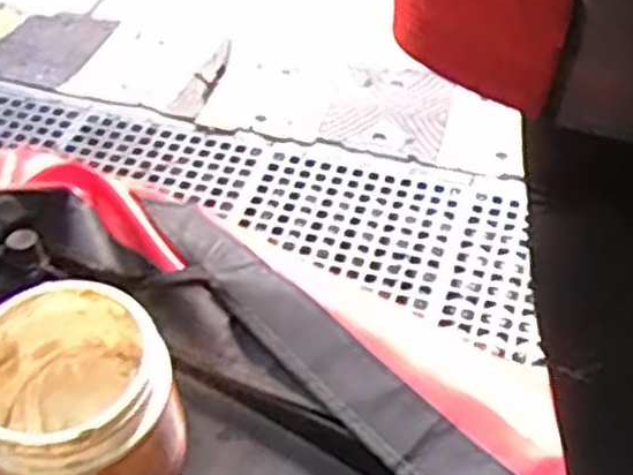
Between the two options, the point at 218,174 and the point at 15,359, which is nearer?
the point at 15,359

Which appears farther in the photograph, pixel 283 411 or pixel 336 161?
pixel 336 161

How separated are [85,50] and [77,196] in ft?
5.33

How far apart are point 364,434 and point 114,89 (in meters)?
1.60

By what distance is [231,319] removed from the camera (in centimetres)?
54.0

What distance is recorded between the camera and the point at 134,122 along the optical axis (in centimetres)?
187.8

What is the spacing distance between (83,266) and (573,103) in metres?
0.33

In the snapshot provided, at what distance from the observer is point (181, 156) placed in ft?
5.99

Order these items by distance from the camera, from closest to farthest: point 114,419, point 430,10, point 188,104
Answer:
1. point 430,10
2. point 114,419
3. point 188,104

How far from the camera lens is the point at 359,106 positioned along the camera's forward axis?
1.93 m

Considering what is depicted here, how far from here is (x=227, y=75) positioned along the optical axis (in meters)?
2.02

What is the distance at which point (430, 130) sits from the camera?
183.9cm

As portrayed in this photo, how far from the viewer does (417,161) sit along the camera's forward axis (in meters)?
1.77

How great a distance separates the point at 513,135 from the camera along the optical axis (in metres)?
1.81

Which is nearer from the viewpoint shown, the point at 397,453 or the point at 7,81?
the point at 397,453

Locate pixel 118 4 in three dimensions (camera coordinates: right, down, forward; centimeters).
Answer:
(-47.4, -55.8, 224.6)

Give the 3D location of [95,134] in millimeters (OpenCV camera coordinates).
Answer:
(-441, -205, 1863)

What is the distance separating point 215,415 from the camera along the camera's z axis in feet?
1.69

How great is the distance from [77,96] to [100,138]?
0.17 metres

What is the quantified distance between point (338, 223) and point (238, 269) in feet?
3.46

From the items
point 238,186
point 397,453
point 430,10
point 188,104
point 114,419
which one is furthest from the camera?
point 188,104

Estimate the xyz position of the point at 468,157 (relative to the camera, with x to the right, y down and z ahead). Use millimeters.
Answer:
(292, -154, 1775)

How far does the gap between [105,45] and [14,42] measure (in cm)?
19.8
